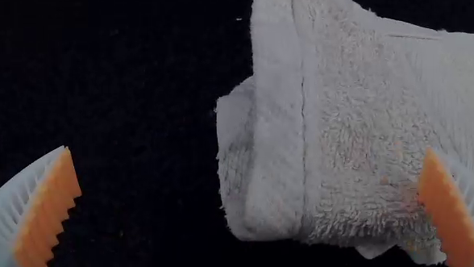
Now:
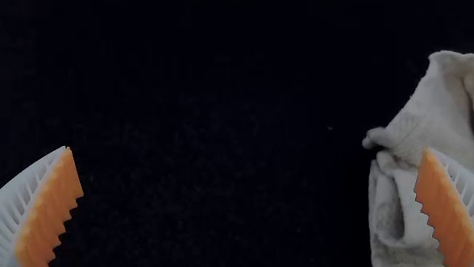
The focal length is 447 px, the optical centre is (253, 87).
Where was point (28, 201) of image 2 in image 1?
on the gripper
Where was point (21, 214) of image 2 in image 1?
on the gripper
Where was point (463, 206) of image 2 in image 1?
on the gripper
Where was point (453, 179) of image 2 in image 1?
on the gripper
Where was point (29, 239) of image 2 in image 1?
on the gripper
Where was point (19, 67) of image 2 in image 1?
out of view
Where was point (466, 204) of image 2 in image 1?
on the gripper
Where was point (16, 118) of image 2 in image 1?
out of view
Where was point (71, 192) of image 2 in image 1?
on the gripper
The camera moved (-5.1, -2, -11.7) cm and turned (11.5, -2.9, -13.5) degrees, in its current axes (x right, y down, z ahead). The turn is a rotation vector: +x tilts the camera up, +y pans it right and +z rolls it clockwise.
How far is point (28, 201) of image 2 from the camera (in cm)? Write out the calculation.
Same point in image 1: it moves with the camera, so can't triangulate
Estimated depth ≈ 9.9 cm
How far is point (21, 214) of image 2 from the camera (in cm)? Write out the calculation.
Same point in image 1: it moves with the camera, so can't triangulate
Estimated depth ≈ 9.5 cm
